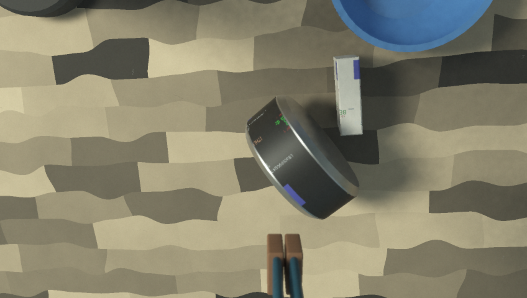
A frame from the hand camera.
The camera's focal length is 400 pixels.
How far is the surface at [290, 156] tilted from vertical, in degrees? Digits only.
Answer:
74
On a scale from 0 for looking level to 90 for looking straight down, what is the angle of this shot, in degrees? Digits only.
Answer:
73
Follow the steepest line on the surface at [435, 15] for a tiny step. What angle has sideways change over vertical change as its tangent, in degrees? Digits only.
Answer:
40
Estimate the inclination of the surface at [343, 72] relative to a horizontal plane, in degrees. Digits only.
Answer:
0
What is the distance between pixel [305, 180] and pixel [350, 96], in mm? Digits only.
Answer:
68
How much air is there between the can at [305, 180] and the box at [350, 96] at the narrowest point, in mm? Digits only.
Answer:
11
